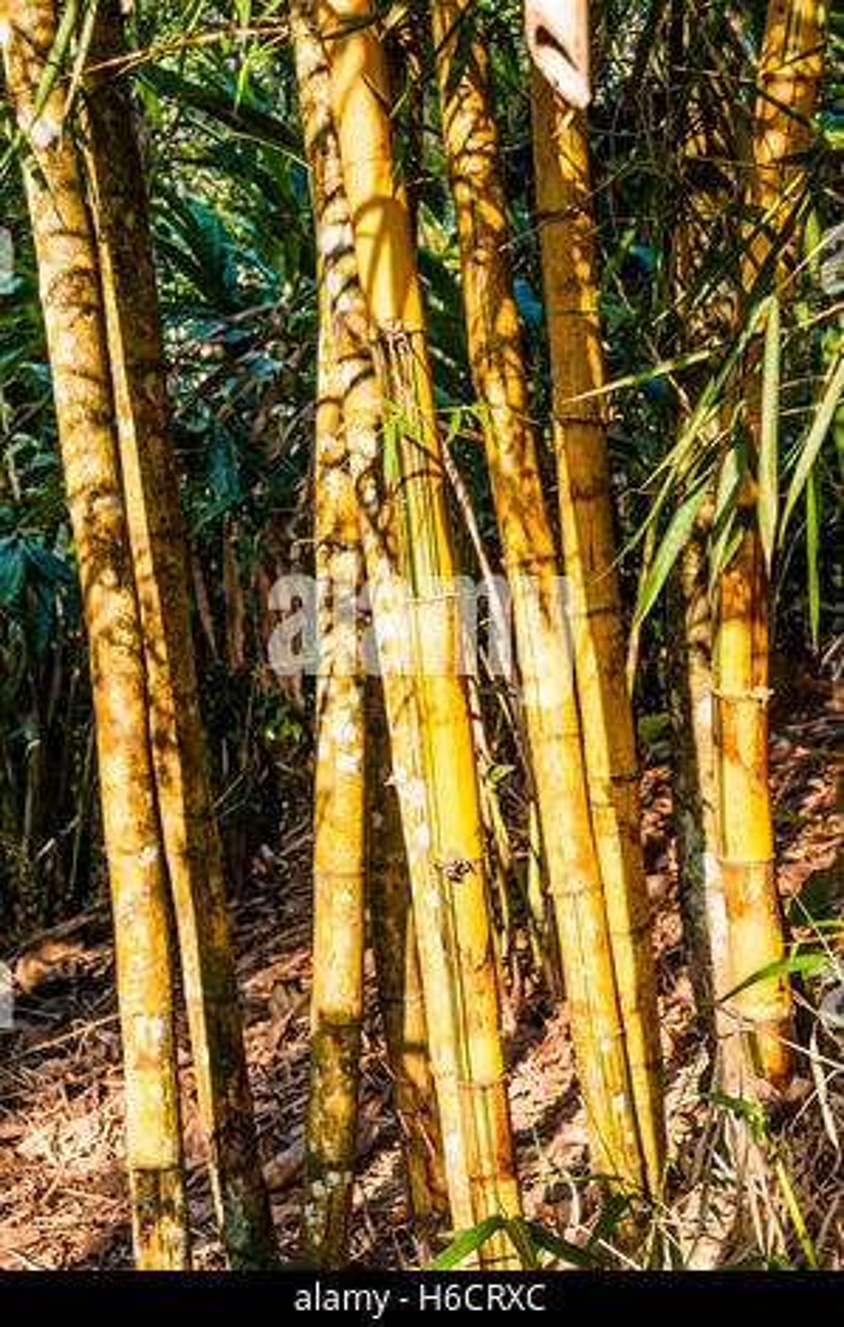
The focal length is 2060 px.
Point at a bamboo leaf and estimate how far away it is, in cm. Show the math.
Pixel: (769, 433)
Edge pixels: (769, 568), (772, 297)
Size in pixels = √((772 − 769)² + (568 − 297)²) = 271 px
Physical size ≈ 27.3 cm
Depth = focal length × physical size ÷ size in pixels = 2060 × 27.3 ÷ 271 = 207.5 cm
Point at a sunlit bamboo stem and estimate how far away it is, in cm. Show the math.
Pixel: (594, 588)
Edge pixels: (534, 71), (653, 1181)
Size in pixels = √((653 − 534)² + (1181 − 71)²) = 1116 px
Physical size ≈ 135.8 cm
Depth = focal length × physical size ÷ size in pixels = 2060 × 135.8 ÷ 1116 = 250.7 cm
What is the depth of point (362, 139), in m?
2.25
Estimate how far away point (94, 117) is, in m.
2.55
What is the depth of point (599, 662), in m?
2.53
